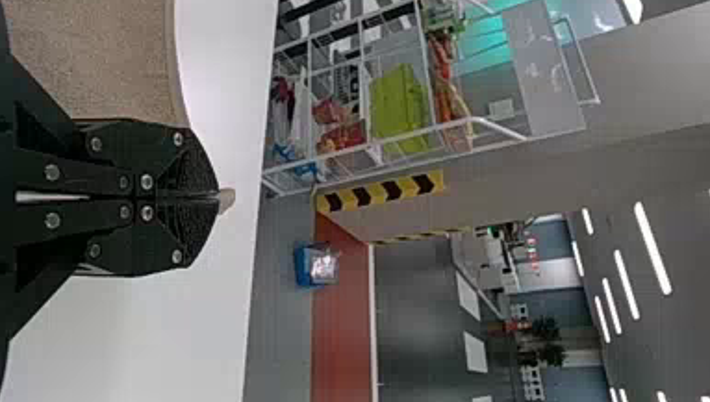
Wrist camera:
The estimated distance from the surface at 269,360 to the surface at 347,95 is 5.6 ft.
Along the camera's viewing axis, the surface at 269,360 is 6.0 ft out.
Of the surface at 306,388 and the surface at 290,34, the more remote from the camera is the surface at 290,34.
